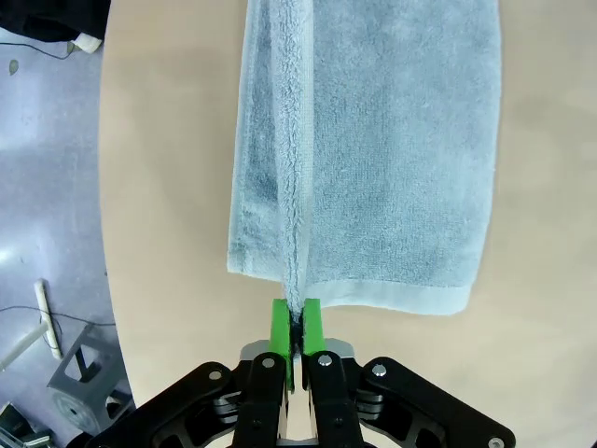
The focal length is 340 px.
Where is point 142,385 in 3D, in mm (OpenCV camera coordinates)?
(-147, 148, 276)

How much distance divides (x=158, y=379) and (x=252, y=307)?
0.426 ft

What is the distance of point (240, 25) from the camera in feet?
0.581

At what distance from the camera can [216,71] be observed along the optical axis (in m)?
0.187

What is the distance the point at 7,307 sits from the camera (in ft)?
4.903

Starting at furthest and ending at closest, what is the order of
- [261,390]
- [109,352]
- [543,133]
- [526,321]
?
[109,352], [526,321], [543,133], [261,390]

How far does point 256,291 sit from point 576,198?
243mm

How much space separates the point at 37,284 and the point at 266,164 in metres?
1.775

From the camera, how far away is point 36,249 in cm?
131.8

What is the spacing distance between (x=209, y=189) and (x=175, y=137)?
0.040 meters

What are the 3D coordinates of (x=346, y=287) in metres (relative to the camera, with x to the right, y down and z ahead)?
(0.032, 0.038, 0.216)

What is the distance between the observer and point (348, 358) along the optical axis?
0.360 feet

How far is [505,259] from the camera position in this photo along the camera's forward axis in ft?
0.669

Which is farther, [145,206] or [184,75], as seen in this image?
[145,206]

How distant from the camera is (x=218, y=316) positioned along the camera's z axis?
23.9 centimetres

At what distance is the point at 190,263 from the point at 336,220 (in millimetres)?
105

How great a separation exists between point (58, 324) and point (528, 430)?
6.453 feet

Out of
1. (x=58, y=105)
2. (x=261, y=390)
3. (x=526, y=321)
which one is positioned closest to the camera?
(x=261, y=390)

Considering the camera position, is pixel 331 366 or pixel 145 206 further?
pixel 145 206

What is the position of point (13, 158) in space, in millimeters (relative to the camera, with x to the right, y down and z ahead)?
(-1348, -342, 1178)

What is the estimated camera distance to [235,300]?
0.763ft

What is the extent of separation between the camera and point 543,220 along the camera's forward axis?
7.59 inches

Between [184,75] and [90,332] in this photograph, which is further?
[90,332]
